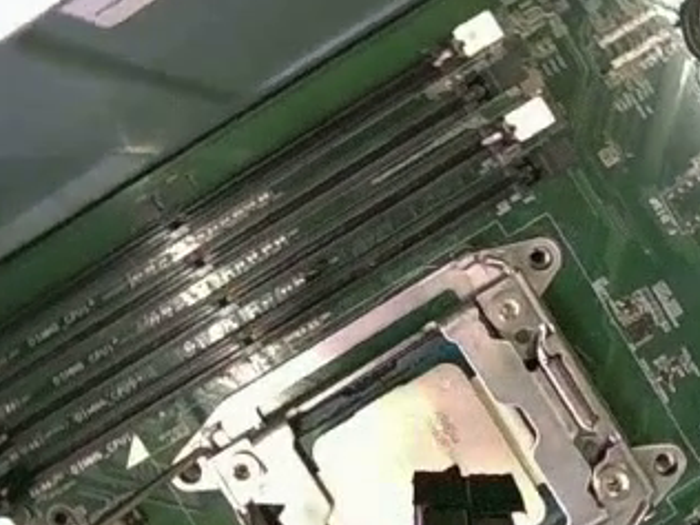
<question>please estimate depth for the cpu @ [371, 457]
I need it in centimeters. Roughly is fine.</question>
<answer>Close to 20 centimeters.</answer>
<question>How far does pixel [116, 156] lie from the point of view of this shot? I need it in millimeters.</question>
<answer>Close to 180 millimeters.</answer>
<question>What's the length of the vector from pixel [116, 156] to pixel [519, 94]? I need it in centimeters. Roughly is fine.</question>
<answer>Straight line: 9 centimeters.</answer>
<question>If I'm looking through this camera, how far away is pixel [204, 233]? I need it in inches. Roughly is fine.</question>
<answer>I'd say 8 inches.</answer>
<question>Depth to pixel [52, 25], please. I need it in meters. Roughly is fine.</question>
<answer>0.09 meters, roughly.</answer>
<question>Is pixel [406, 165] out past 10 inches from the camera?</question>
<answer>No</answer>
